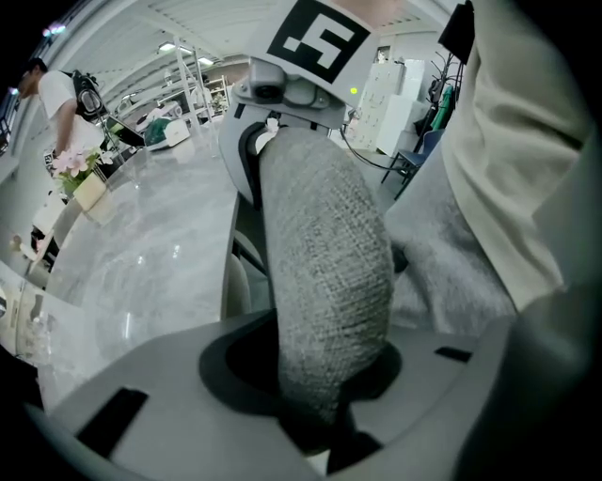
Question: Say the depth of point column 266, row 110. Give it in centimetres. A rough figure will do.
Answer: 10

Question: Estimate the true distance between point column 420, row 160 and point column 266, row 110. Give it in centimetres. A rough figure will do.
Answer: 174

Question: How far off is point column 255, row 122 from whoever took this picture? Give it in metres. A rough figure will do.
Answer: 0.11

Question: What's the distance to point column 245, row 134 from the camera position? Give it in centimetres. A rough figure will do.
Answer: 11

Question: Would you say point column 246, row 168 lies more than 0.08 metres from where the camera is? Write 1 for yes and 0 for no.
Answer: 1

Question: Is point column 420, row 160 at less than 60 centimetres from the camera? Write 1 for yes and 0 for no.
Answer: 0

